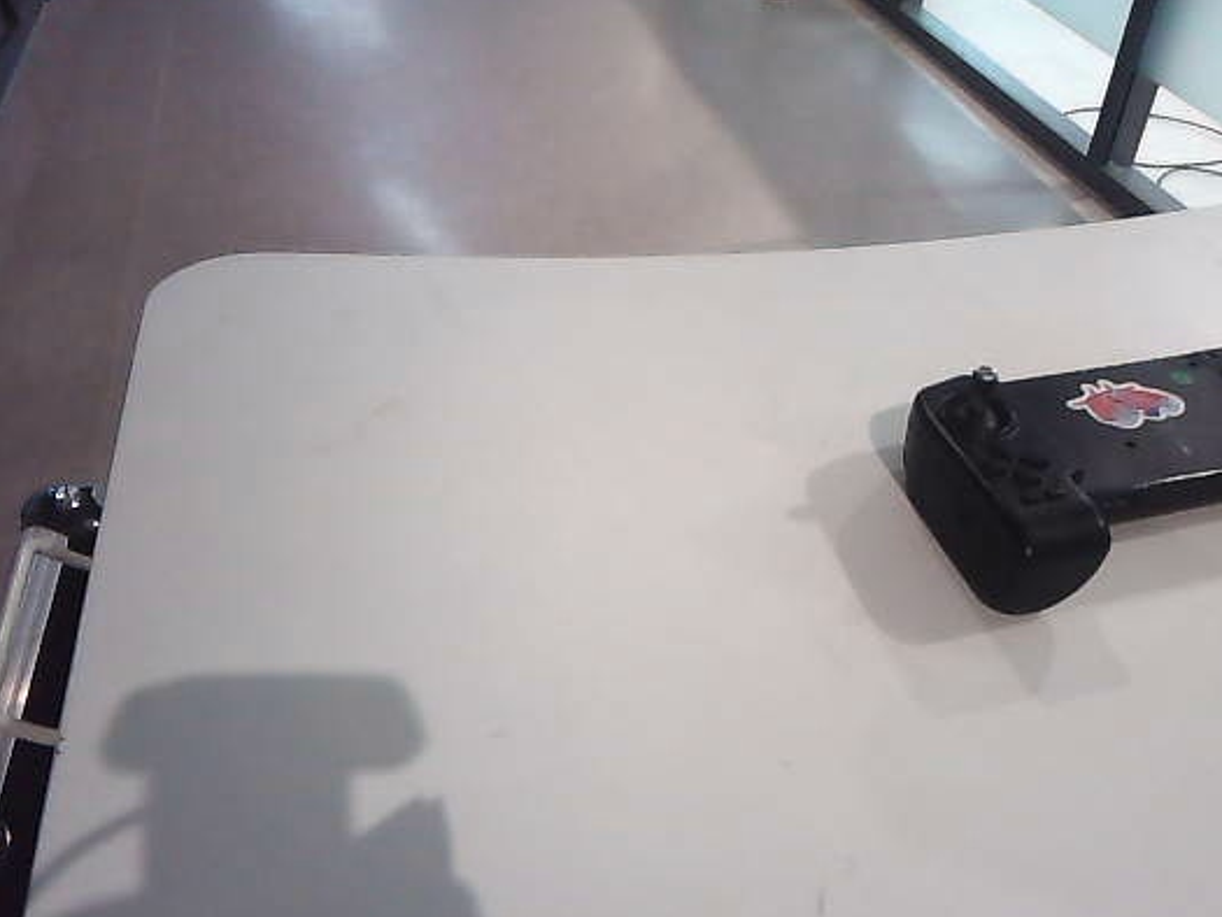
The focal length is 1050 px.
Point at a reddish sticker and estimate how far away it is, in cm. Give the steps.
Pixel: (1125, 406)
Edge pixels: (1077, 395), (1178, 415)
Apparent size = sqrt((1178 - 1077)^2 + (415 - 395)^2) = 103 px
True size: about 4.2 cm
Distance = focal length * true size / apparent size = 1050 * 4.2 / 103 = 42.8 cm
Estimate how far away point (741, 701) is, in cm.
35.9
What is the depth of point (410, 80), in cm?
254.2
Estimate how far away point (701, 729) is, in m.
0.350
